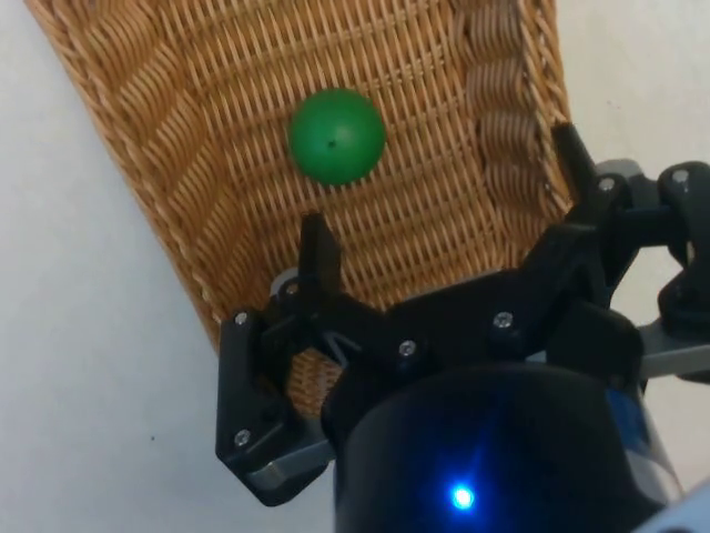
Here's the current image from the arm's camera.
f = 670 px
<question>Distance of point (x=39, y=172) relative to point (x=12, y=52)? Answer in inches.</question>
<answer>around 2.4 in</answer>
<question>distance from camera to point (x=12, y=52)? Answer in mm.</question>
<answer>around 328 mm</answer>
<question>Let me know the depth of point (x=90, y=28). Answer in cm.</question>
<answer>around 27.1 cm</answer>
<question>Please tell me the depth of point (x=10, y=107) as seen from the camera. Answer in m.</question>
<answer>around 0.341 m</answer>
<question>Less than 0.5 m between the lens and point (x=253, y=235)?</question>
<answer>yes</answer>
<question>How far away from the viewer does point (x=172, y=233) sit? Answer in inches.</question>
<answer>around 12.0 in</answer>
